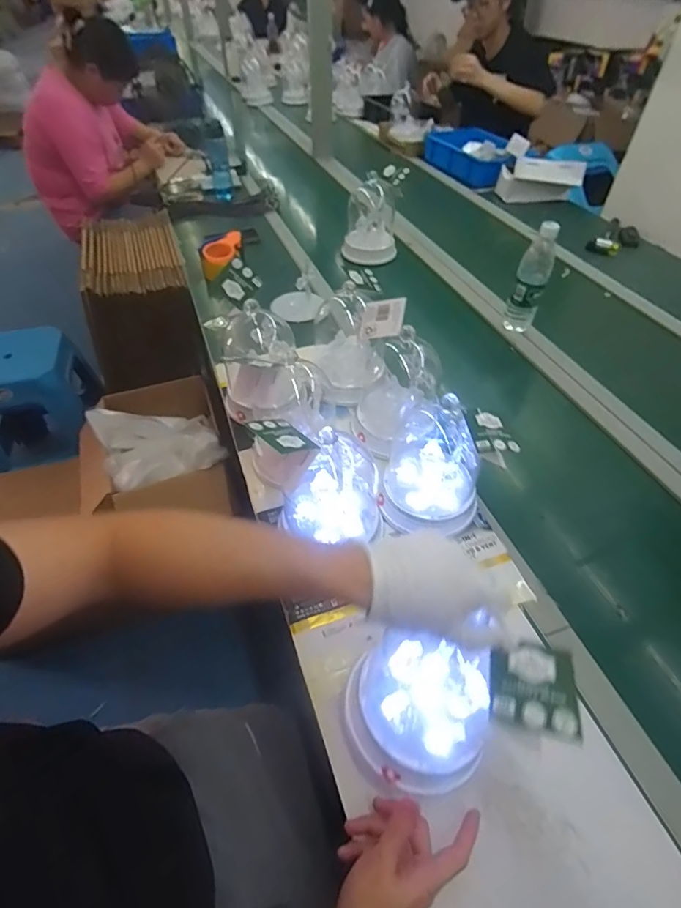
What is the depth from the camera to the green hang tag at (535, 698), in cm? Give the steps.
Opposite edges: (535, 643), (535, 734)
True size across the line of sight ≈ 7.0 cm
Size in pixels = 734 - 643 = 91 px
Focal length ≈ 440 px
Depth = focal length · true size / size in pixels = 440 · 7.0 / 91 = 33.8 cm
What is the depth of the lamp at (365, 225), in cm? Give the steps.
Opposite edges: (371, 173), (371, 267)
True size across the line of sight ≈ 25.8 cm
Size in pixels = 267 - 173 = 94 px
Depth = focal length · true size / size in pixels = 440 · 25.8 / 94 = 120.8 cm
